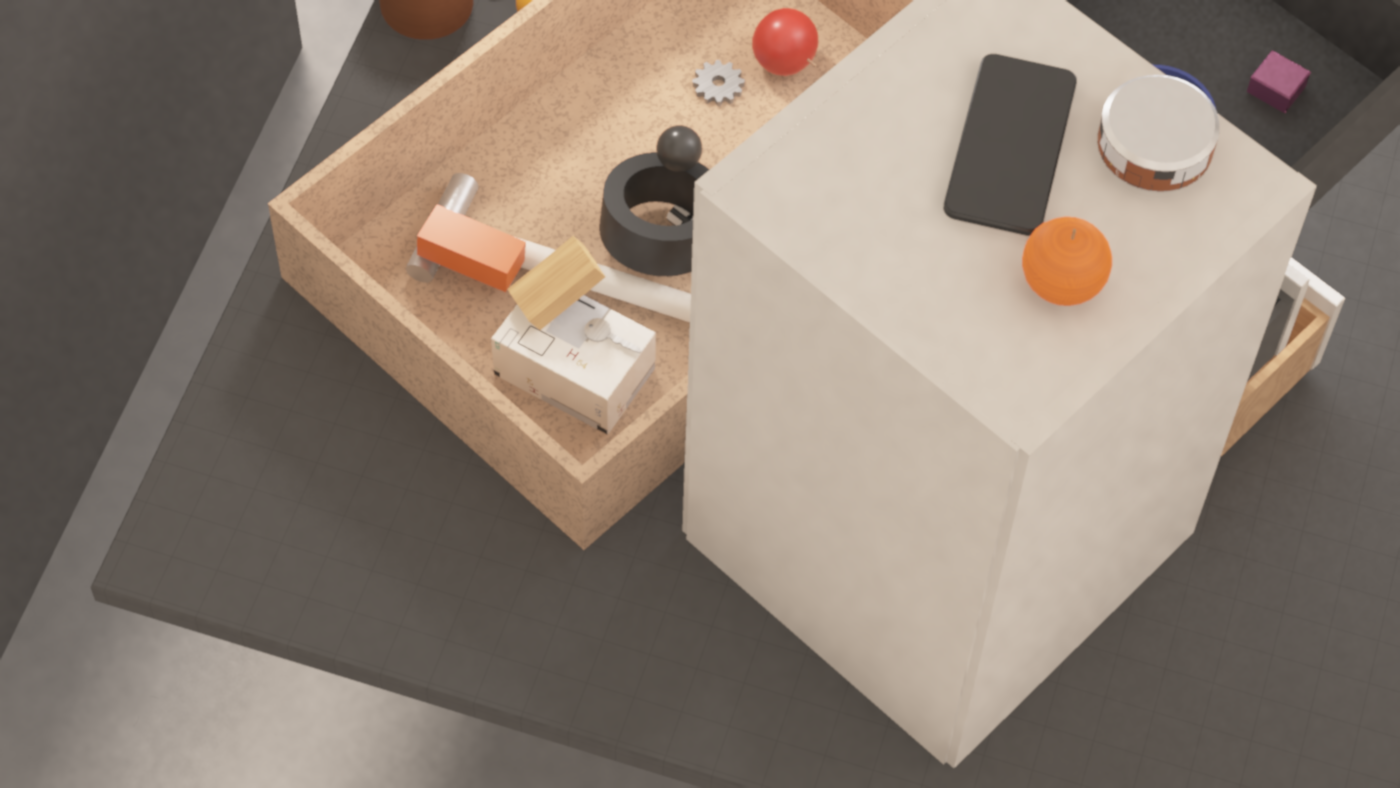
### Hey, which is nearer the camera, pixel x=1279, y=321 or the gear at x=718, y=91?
pixel x=1279, y=321

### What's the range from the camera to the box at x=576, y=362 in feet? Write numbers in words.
eight feet

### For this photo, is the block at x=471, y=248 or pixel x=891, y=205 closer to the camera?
pixel x=891, y=205

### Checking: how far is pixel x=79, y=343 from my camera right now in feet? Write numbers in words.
ten feet

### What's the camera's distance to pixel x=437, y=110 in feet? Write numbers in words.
nine feet

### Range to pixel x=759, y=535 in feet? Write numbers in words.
eight feet

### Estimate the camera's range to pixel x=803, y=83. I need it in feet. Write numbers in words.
nine feet

